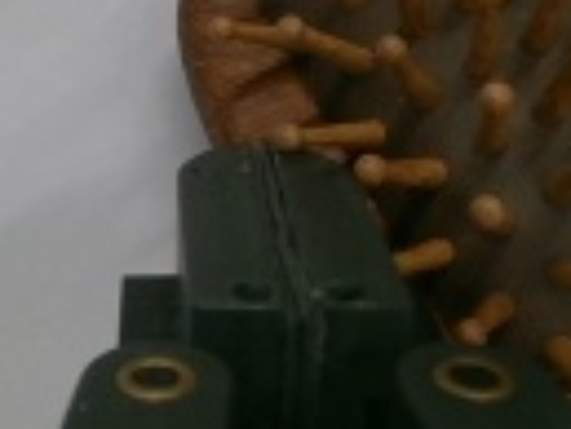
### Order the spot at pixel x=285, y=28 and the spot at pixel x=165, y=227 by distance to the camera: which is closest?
the spot at pixel x=285, y=28

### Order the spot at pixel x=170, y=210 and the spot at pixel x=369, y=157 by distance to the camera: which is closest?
the spot at pixel x=369, y=157

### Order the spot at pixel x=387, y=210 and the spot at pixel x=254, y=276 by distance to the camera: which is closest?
the spot at pixel x=254, y=276

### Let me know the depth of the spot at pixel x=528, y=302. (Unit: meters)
0.099 metres

